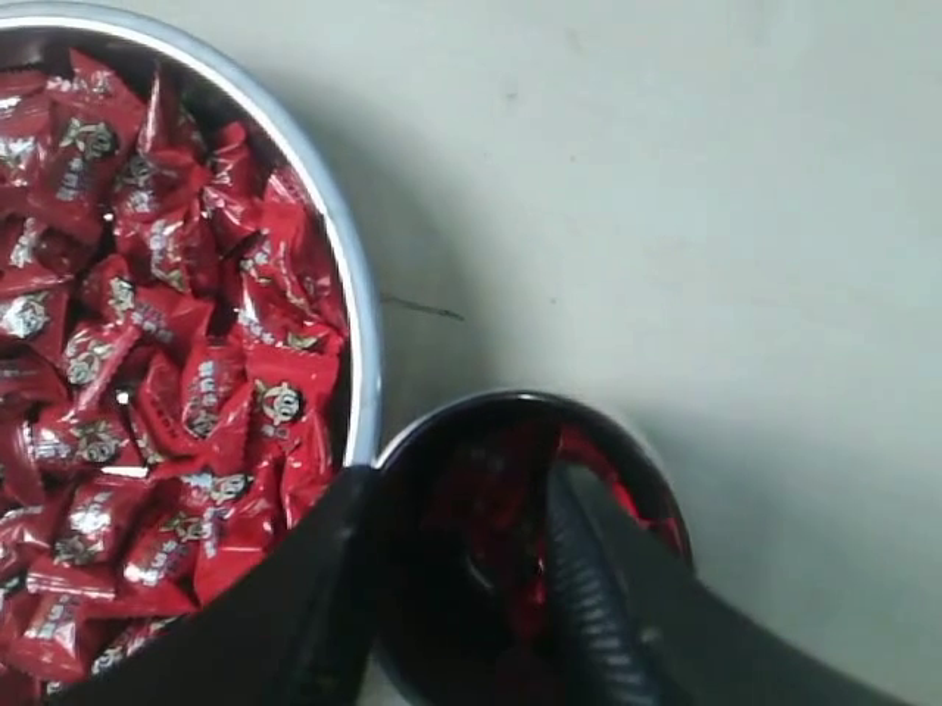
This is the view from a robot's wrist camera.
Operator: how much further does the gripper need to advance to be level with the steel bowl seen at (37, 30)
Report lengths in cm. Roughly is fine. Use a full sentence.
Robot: Projected onto the approach axis, the distance from the fingertips to the steel bowl seen at (37, 30) comes to 14cm.
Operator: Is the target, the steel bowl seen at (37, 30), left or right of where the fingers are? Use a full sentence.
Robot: With the gripper as reference, the steel bowl seen at (37, 30) sits to the left.
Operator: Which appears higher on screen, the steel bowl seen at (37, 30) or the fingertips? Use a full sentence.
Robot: In the image, the steel bowl seen at (37, 30) appears higher than the fingertips.
